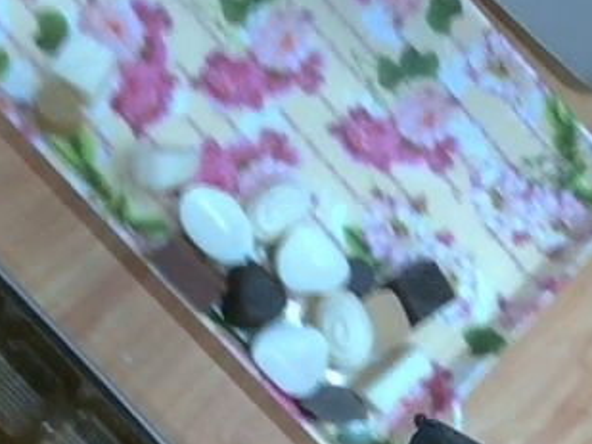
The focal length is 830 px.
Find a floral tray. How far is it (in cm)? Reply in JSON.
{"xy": [317, 64], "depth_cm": 40.7}
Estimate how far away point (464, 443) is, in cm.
12.8
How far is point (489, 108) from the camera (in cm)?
42.4
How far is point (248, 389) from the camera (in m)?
0.388
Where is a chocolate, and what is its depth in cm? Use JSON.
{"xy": [255, 293], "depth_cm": 37.4}
